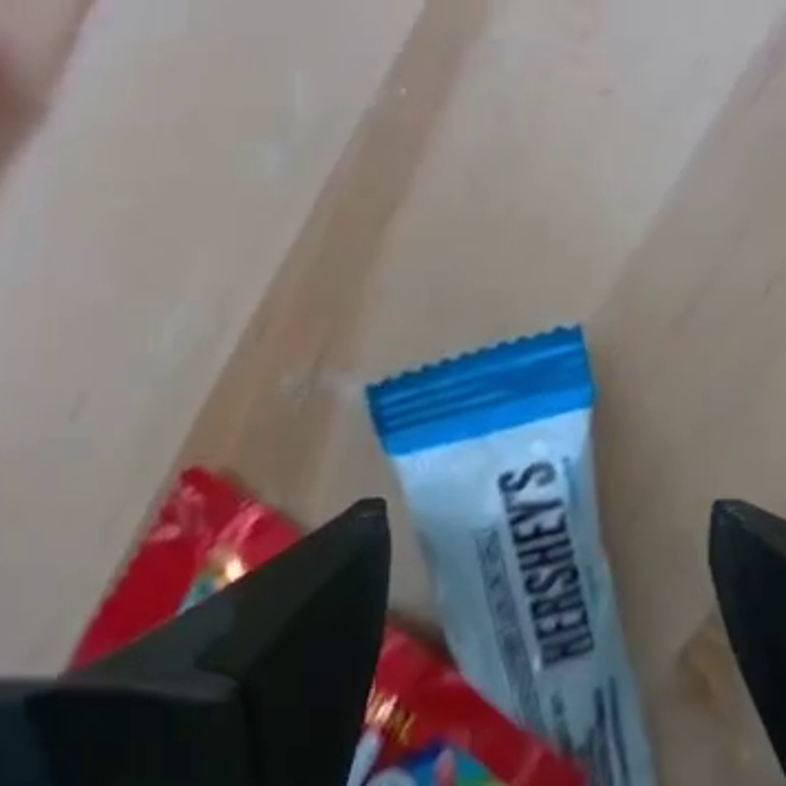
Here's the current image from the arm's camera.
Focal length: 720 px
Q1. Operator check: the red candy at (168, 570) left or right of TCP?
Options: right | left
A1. left

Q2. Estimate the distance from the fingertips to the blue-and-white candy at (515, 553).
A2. 0.7 cm

